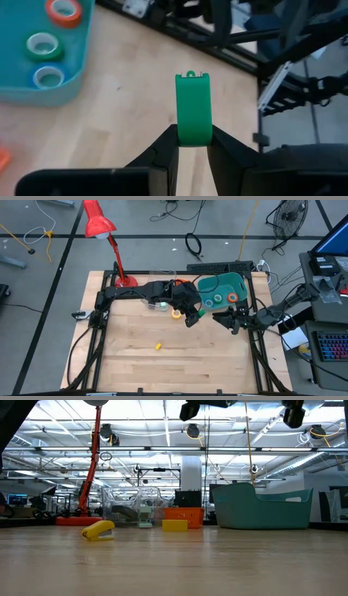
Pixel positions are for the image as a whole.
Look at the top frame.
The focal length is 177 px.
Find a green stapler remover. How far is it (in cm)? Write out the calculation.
Position in the image: (193, 111)
Opposite edges: (177, 109), (211, 108)
Size in the image = √((211 − 177)² + (109 − 108)²) = 34 px
Actual size ≈ 1.7 cm
Depth = focal length × actual size / size in the image = 177 × 1.7 / 34 = 8.8 cm
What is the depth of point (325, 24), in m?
0.374
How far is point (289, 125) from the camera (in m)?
1.659
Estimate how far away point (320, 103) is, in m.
0.631
